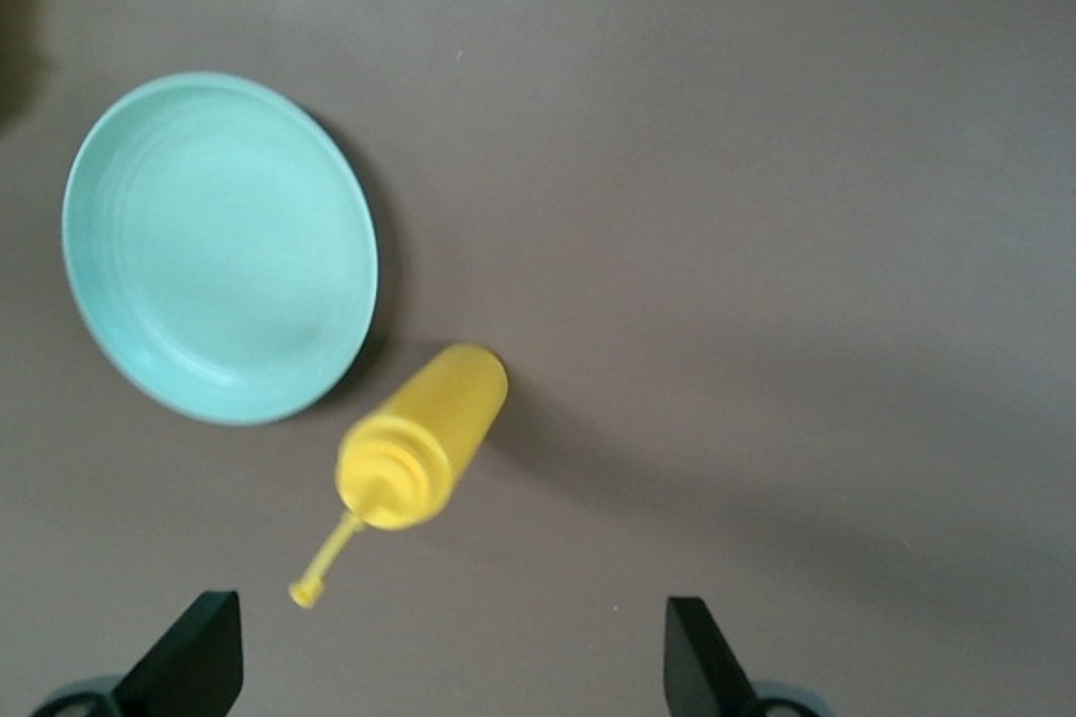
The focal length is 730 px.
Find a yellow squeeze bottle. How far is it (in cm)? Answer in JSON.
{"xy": [405, 457], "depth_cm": 28.5}
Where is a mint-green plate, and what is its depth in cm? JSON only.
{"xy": [218, 233], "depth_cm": 43.1}
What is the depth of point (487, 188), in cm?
40.0
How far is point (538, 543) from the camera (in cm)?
44.8
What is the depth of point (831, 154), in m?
0.363
